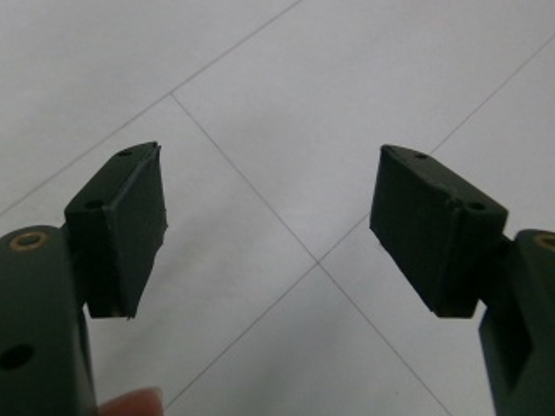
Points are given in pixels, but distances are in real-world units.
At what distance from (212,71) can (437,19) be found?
116 millimetres

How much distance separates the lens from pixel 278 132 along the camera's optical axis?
0.532 feet

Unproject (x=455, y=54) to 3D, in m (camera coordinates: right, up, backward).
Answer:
(0.086, 0.075, -0.190)

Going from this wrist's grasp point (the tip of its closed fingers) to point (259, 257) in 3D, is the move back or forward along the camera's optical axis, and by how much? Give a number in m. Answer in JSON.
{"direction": "forward", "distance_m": 0.043}

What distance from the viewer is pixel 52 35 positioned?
147 mm

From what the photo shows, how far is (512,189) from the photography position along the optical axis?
185mm

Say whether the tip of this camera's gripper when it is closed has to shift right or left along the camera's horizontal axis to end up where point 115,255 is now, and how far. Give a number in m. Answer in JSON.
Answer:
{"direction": "left", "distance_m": 0.029}

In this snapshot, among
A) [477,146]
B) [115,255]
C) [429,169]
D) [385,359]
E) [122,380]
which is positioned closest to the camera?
[115,255]

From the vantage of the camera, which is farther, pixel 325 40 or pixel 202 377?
pixel 325 40

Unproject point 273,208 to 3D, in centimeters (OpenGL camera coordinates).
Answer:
(-0.2, 0.0, -15.5)

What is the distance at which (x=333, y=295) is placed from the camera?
154 millimetres

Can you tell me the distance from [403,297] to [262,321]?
60 mm

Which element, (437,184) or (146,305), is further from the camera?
(146,305)

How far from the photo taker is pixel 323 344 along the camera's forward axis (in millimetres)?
150

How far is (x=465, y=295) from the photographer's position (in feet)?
0.29

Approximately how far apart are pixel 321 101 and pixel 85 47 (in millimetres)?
103

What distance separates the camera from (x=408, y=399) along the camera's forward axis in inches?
6.08

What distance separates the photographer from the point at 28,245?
0.234 feet

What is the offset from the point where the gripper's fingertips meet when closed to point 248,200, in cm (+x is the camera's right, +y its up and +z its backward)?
(-0.7, -0.1, -4.6)

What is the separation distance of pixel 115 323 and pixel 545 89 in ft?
0.75

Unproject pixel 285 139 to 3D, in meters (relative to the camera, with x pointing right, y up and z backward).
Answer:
(0.003, 0.029, -0.162)

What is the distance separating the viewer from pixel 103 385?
129mm

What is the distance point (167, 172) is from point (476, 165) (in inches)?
5.53

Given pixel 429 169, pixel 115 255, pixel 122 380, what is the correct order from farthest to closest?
1. pixel 122 380
2. pixel 429 169
3. pixel 115 255

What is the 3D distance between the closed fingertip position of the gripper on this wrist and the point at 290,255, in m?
0.05

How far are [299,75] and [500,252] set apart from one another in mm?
116

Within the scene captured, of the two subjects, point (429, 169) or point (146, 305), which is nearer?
point (429, 169)
